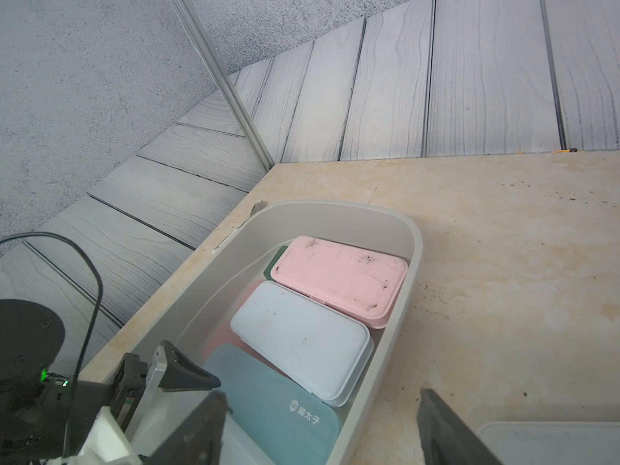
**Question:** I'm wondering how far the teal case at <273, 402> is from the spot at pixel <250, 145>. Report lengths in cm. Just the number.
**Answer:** 70.3

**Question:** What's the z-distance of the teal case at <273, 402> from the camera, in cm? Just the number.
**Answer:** 28.3

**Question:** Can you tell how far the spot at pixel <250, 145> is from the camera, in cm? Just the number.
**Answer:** 82.7

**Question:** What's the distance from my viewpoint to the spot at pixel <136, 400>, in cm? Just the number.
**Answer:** 23.7

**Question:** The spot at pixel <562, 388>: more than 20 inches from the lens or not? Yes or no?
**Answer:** No

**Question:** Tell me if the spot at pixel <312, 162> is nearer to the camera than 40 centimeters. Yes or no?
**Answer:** No

